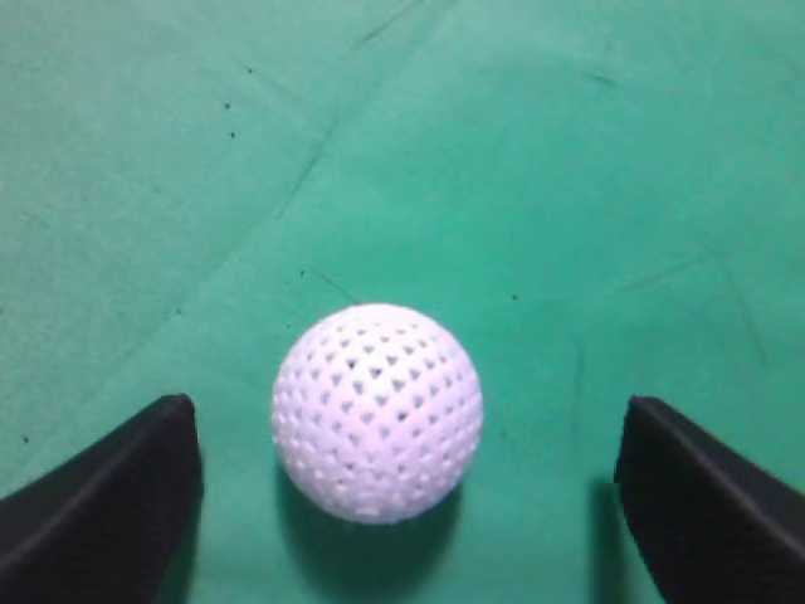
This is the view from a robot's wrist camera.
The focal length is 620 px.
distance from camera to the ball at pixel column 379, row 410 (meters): 0.100
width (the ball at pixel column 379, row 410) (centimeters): 3.8
